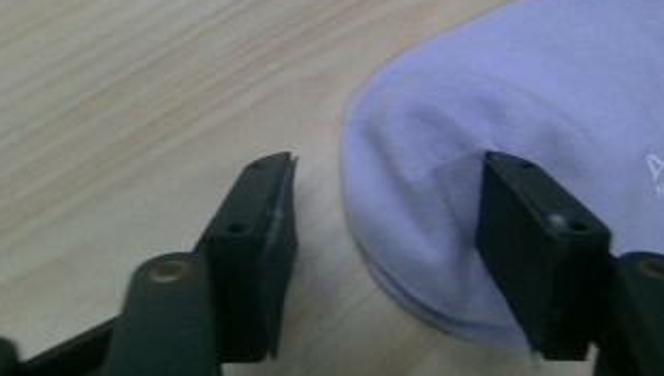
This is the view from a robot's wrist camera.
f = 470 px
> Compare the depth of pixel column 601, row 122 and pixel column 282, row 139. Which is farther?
pixel column 282, row 139
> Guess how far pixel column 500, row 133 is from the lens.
9.6 centimetres
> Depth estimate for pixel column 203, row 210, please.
11.5 centimetres
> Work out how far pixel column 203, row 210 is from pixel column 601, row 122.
9.4 centimetres
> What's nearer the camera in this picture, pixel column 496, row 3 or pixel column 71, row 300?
pixel column 71, row 300
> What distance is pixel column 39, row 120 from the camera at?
12.0 centimetres
